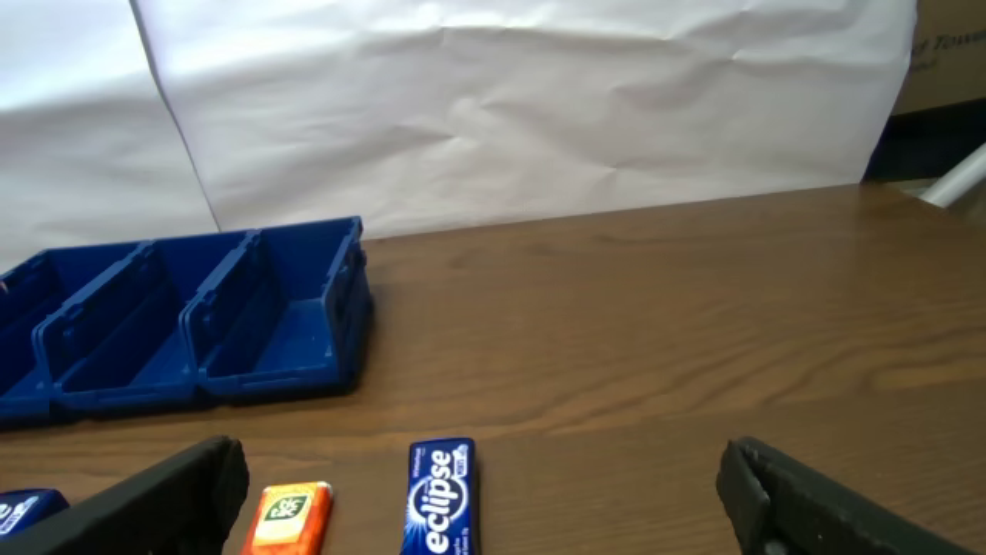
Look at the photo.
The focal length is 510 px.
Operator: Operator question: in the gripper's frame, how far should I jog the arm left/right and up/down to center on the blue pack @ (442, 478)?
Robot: It's 2.8 centimetres left and 14.9 centimetres down in the gripper's frame.
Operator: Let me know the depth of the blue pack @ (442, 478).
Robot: Around 27.3 centimetres.
